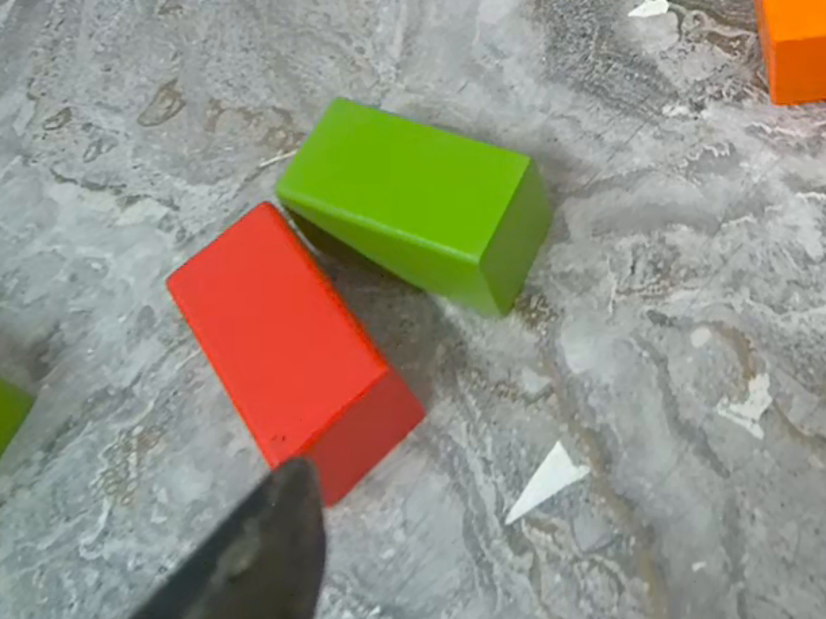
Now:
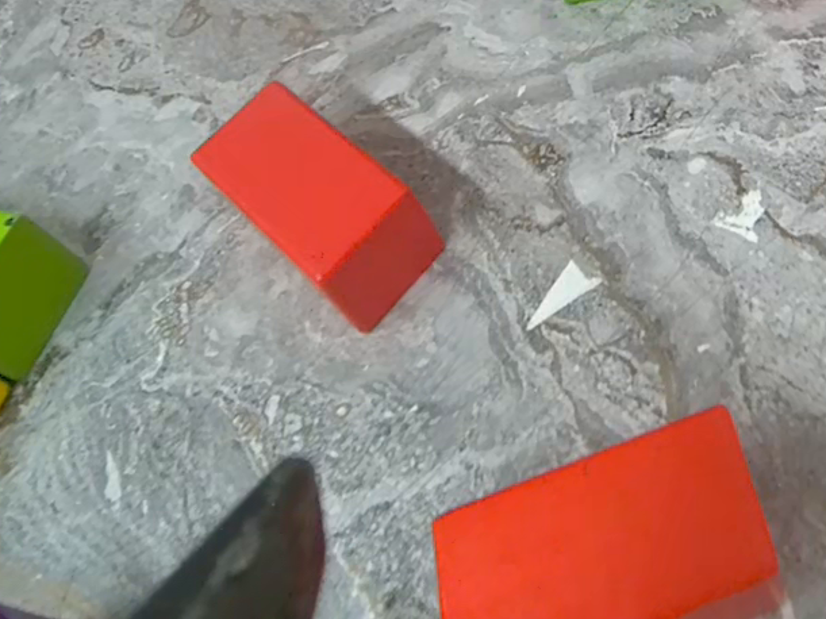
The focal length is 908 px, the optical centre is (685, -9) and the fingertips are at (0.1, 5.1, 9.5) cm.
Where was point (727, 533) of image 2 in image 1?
out of view
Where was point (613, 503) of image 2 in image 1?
out of view
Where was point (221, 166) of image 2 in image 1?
[191, 302]
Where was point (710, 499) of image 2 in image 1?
out of view
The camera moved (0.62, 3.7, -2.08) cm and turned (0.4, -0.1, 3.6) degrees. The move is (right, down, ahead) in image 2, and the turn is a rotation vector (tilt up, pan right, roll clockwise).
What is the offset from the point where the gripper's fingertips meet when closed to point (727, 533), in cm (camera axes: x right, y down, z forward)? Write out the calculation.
In image 1: out of view, so can't triangulate
Depth ≈ 16.2 cm
Right of the camera ≈ 0.8 cm
Down from the camera ≈ 9.0 cm
Offset = (right, down, depth) - fingertips = (0.8, 9.0, 16.2) - (0.1, 5.1, 9.5) = (0.7, 3.9, 6.7) cm
Would the fingertips close on that exact spot? no
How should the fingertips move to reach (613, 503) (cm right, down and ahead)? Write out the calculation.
In image 1: out of view, so can't triangulate
Depth ≈ 16.8 cm
Right of the camera ≈ -1.3 cm
Down from the camera ≈ 8.9 cm
Offset = (right, down, depth) - fingertips = (-1.3, 8.9, 16.8) - (0.1, 5.1, 9.5) = (-1.4, 3.8, 7.3) cm
Would the fingertips close on that exact spot? no
